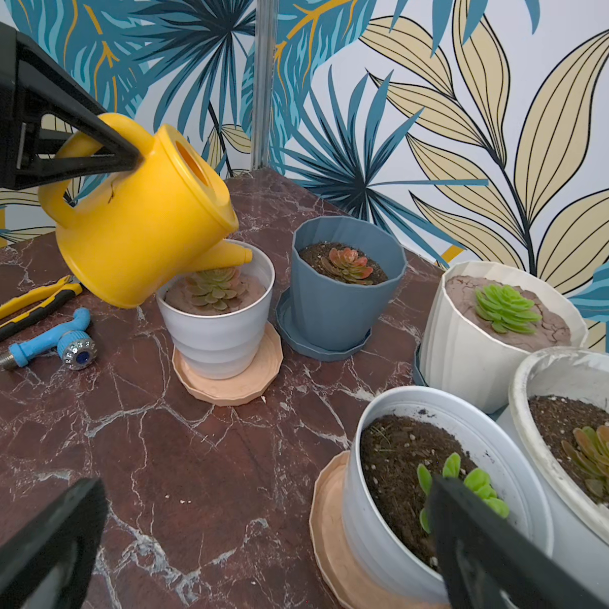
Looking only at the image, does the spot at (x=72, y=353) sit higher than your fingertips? Yes.
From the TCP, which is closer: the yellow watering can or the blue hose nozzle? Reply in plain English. The yellow watering can is the nearer one.
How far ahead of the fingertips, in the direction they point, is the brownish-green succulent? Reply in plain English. Still 10.4 inches.
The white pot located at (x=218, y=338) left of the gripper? Yes
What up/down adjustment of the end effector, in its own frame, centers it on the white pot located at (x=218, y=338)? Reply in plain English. The gripper should go 3.6 inches down.
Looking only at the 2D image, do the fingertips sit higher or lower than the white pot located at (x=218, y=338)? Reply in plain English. In the 2D image, the fingertips appear lower than the white pot located at (x=218, y=338).
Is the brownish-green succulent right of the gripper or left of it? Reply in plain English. That's left.
